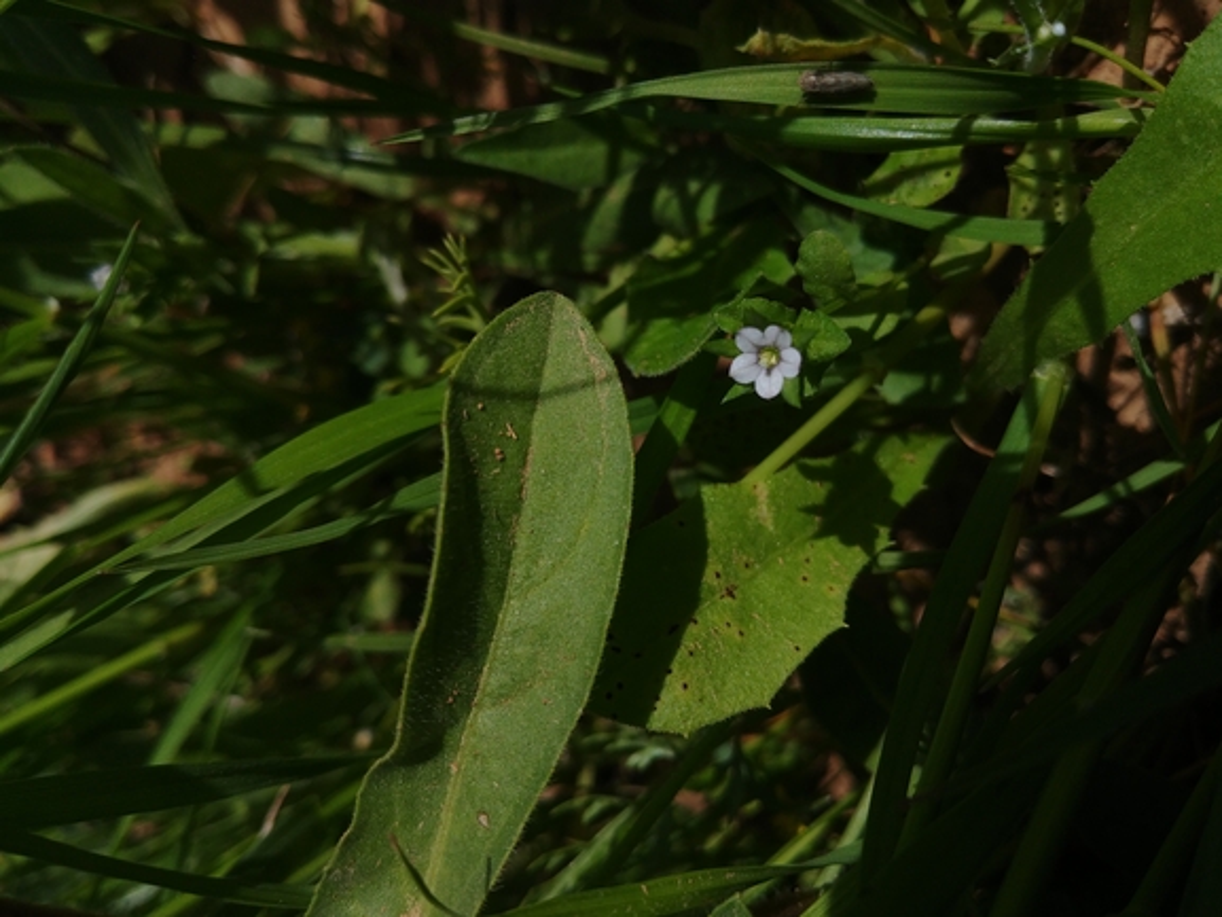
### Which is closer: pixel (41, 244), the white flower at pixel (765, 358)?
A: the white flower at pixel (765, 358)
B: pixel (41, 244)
A

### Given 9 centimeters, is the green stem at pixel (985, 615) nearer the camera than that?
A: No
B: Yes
A

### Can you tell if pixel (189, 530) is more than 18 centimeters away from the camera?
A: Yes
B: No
A

